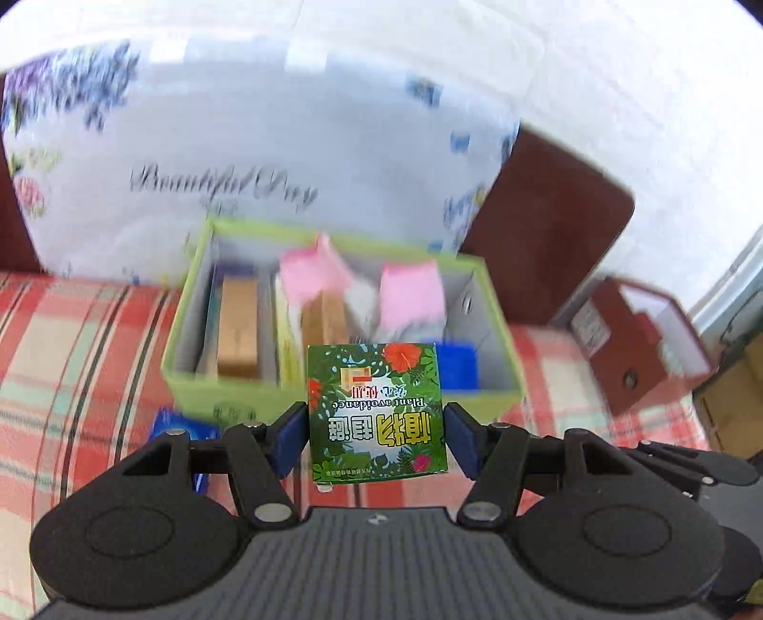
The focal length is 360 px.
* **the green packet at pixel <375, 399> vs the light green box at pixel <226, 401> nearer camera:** green packet
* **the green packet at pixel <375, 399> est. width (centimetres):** 5.4
